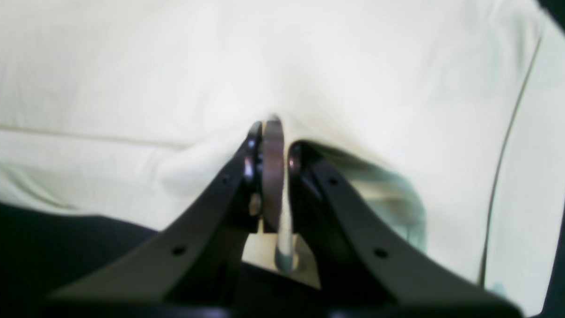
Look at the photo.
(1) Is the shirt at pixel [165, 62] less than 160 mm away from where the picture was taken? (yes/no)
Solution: No
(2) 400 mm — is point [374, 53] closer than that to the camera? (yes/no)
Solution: Yes
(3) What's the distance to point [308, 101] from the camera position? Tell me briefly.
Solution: The depth of point [308, 101] is 211 mm.
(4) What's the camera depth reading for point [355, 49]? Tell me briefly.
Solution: The estimated depth of point [355, 49] from the camera is 201 mm.
